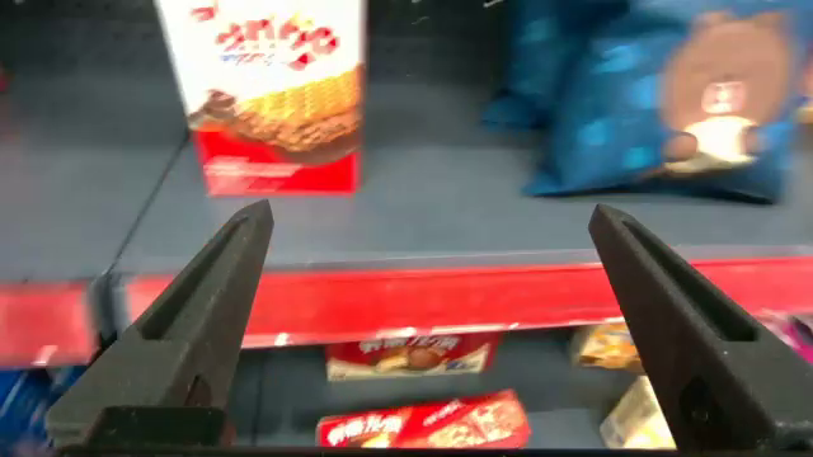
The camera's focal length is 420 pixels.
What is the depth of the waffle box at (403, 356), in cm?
66.4
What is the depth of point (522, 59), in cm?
39.9
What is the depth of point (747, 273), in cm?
29.3
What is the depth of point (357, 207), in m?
0.30
